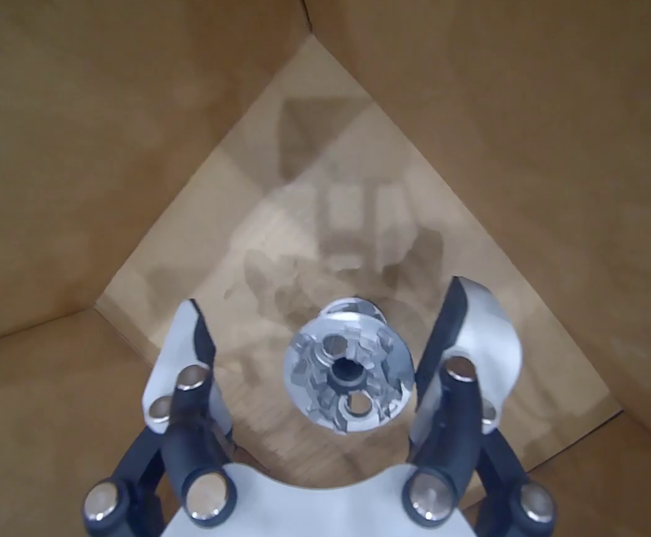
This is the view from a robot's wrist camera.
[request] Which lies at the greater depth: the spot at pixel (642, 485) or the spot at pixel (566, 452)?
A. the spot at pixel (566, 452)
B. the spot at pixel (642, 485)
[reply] A
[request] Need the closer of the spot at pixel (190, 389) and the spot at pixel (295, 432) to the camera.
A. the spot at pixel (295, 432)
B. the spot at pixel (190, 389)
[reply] B
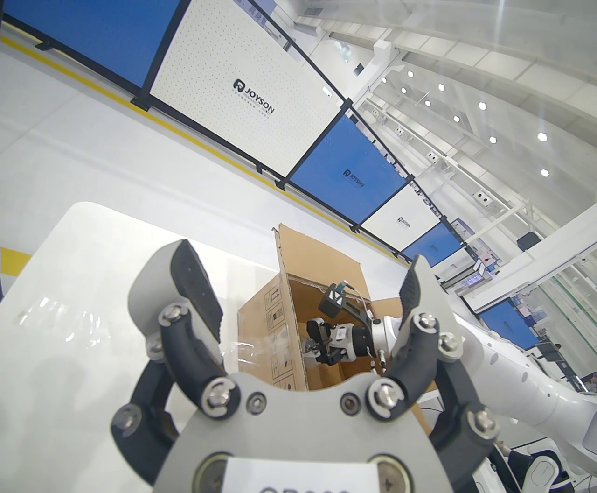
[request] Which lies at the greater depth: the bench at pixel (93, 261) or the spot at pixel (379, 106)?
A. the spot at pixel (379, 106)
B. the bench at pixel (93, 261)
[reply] A
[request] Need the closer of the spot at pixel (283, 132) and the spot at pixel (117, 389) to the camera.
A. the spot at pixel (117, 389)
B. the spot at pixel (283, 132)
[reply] A
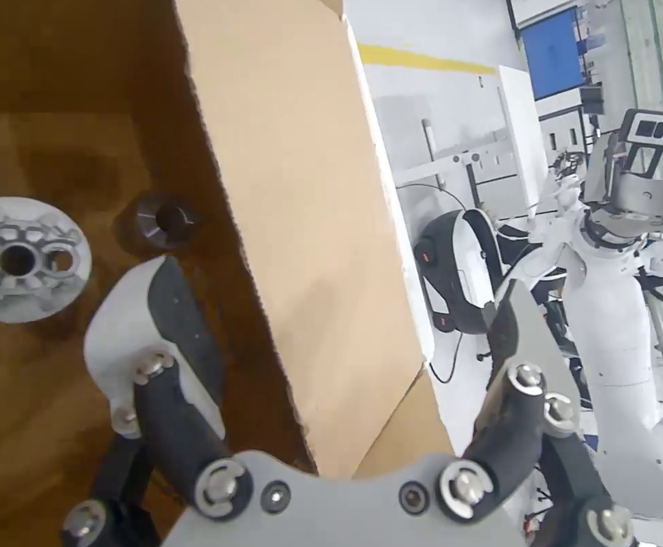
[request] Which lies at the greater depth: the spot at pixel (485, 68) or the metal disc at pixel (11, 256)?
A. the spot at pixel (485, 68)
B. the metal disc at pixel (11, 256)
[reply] A
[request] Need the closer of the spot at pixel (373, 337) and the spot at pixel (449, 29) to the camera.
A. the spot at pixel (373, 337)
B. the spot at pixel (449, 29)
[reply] A
